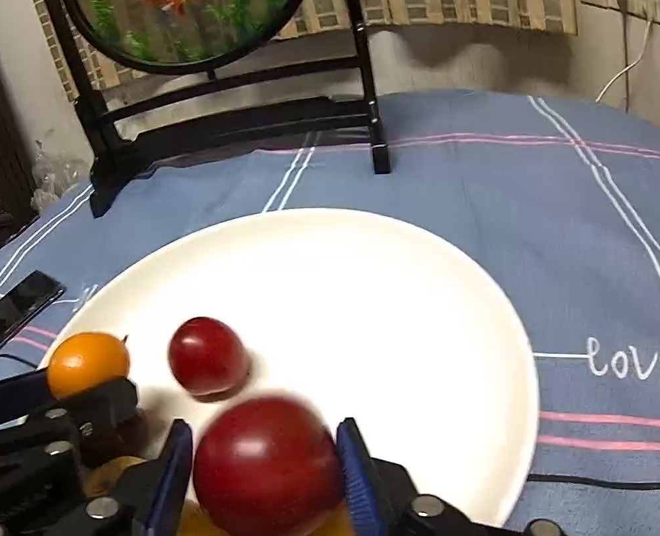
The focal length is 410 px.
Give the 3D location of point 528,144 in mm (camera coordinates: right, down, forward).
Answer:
(210, -134, 379)

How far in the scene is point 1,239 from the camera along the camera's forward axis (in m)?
1.25

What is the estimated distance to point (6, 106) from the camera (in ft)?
3.61

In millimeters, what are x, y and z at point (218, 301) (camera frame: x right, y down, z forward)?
(-71, 21, 250)

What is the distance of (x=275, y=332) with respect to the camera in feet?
0.74

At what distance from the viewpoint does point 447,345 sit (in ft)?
0.64

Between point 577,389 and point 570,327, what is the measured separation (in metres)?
0.04

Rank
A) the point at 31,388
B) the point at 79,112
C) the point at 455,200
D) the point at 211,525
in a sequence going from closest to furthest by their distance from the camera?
the point at 211,525 < the point at 31,388 < the point at 455,200 < the point at 79,112

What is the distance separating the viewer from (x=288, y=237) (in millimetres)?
267

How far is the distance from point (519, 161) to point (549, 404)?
0.26m

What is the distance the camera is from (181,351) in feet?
0.58

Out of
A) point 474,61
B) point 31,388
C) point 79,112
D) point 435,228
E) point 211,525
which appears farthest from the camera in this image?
point 474,61

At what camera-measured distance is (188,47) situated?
15.54 inches

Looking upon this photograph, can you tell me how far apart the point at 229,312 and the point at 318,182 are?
0.628 ft

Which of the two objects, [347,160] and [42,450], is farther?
[347,160]

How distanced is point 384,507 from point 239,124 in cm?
44.9

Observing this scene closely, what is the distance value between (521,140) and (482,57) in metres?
0.68

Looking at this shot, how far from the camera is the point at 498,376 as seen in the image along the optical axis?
6.33 inches

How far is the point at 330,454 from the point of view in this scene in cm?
9.5

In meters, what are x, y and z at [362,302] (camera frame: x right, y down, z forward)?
(0.018, 0.019, 0.230)

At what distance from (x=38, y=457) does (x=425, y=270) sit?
19.9cm

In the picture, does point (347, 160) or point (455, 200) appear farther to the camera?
point (347, 160)

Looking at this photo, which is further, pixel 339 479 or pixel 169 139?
pixel 169 139
